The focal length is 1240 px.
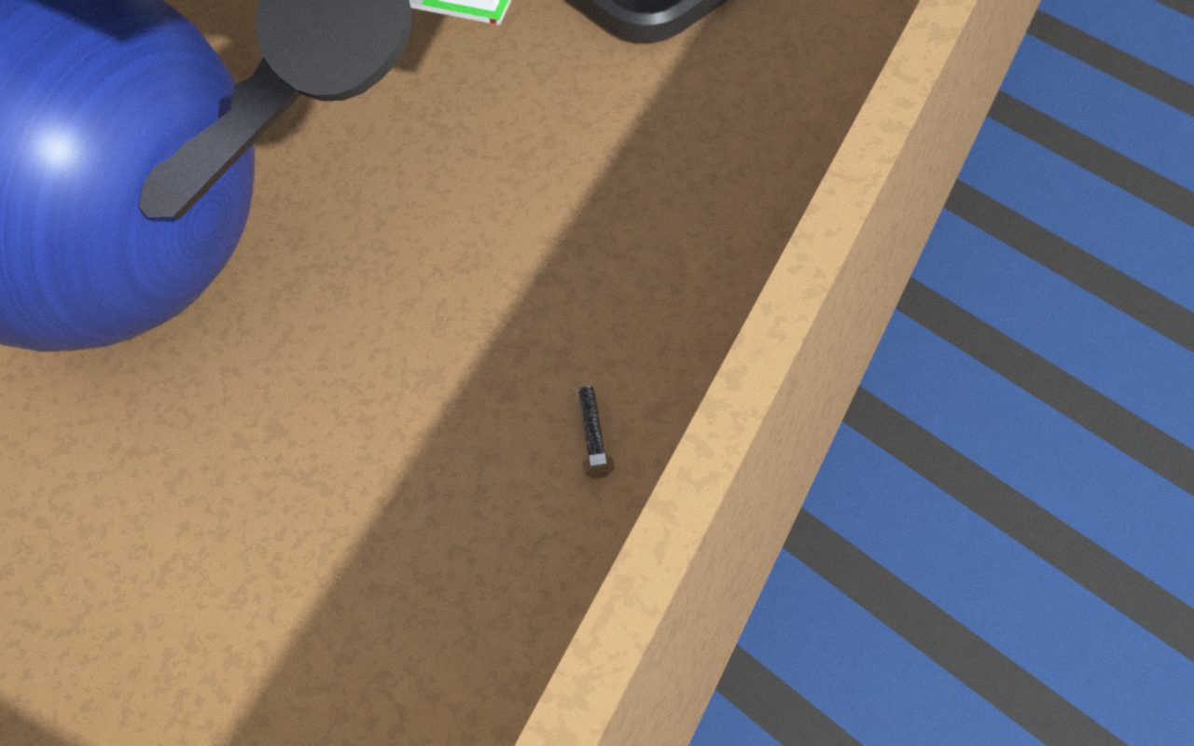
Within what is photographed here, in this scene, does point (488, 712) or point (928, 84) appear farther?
point (488, 712)

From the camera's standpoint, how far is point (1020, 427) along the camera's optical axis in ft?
0.71

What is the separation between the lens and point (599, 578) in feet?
0.67

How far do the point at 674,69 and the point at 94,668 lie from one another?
0.16 m

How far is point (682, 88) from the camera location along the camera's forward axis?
261mm

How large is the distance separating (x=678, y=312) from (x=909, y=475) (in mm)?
51

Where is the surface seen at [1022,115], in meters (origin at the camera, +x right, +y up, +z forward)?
(0.088, 0.054, 0.257)

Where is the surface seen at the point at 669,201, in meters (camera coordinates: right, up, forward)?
(0.014, 0.034, 0.245)

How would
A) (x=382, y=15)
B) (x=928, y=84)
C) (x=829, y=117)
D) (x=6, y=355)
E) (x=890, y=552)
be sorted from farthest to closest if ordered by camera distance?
(x=829, y=117) → (x=6, y=355) → (x=890, y=552) → (x=382, y=15) → (x=928, y=84)

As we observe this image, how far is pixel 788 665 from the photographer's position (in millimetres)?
197

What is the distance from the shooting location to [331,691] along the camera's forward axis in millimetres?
195

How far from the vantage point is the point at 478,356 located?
0.23 meters

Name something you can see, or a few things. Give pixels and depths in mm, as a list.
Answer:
- bolt (593,436): 213 mm

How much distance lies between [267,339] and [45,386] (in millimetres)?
41

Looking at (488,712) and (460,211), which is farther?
(460,211)

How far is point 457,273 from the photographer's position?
0.24 meters

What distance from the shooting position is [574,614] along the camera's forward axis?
200mm
